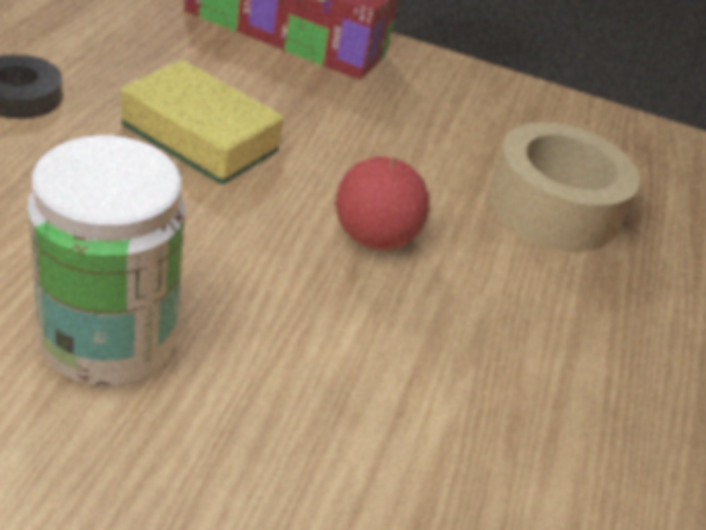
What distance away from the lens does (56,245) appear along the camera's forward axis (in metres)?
0.48

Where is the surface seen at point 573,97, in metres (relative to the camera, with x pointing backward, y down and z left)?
(-0.934, -0.168, -0.222)

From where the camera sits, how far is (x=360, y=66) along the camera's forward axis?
0.87 m

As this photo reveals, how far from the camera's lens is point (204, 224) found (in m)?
0.68

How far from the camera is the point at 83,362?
533 mm

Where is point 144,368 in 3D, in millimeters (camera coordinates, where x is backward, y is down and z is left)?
(-550, 62, 125)

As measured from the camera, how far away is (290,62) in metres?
0.89

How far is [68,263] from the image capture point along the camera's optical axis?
0.48m

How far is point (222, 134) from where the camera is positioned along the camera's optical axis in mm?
711

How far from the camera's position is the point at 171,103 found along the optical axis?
2.398 ft

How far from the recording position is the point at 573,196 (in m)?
0.71
